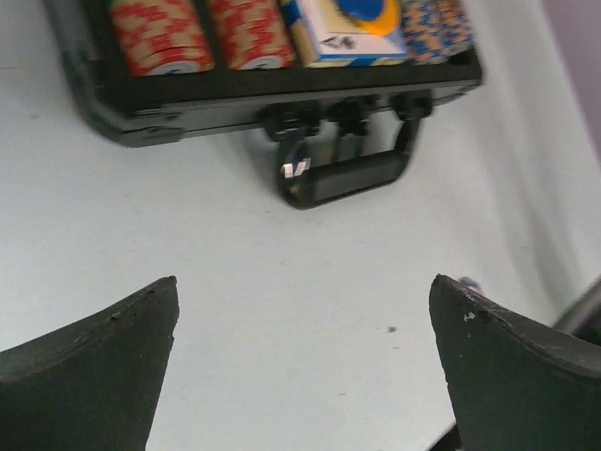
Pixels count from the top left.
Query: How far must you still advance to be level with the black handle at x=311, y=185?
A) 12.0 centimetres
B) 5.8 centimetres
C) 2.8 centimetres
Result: A) 12.0 centimetres
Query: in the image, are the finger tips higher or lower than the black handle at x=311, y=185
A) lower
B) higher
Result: A) lower
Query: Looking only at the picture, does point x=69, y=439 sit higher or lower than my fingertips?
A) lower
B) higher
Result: A) lower
